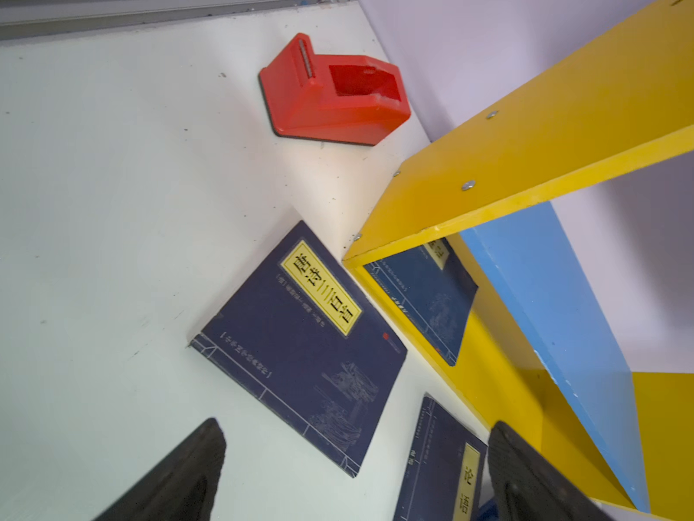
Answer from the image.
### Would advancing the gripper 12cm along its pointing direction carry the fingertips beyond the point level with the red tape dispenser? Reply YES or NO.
NO

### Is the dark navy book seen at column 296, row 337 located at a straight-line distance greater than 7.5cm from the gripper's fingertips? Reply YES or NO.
YES

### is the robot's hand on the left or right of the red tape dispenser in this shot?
Right

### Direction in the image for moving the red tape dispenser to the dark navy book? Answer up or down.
Down

